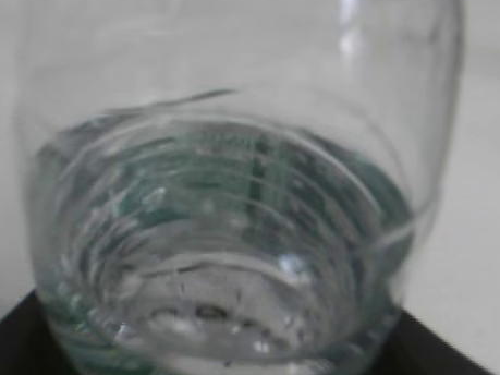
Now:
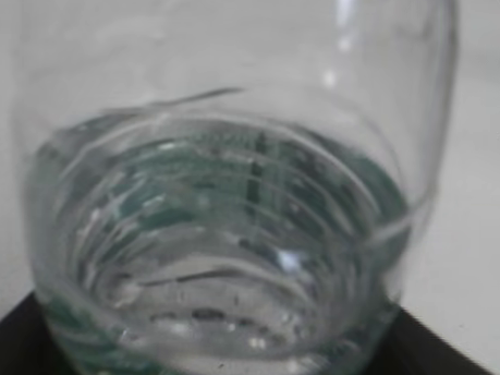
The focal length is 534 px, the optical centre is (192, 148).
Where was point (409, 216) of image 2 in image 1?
[412, 221]
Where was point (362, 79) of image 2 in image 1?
[369, 79]
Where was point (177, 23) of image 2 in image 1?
[184, 23]
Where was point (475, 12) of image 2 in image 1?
[486, 10]
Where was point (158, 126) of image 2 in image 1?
[161, 127]
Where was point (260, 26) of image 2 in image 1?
[268, 26]
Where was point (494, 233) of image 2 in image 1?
[498, 237]
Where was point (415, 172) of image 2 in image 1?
[421, 175]
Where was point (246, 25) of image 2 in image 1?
[254, 25]
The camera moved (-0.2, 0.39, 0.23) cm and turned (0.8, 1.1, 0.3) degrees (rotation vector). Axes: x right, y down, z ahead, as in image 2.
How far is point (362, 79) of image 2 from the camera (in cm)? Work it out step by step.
Same point in image 1: (369, 79)
Lens distortion: small
Without the rotation = (369, 79) rotated by (-0.8, -1.1, -0.3) degrees = (357, 86)
Parallax in y = 86 − 79 = 7 px, too small to triangulate
Estimated depth ≈ 30.4 cm
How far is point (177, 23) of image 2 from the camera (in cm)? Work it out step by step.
Same point in image 1: (184, 23)
Lens distortion: small
Without the rotation = (184, 23) rotated by (-0.8, -1.1, -0.3) degrees = (173, 31)
Parallax in y = 31 − 23 = 8 px, too small to triangulate
Estimated depth ≈ 33.3 cm
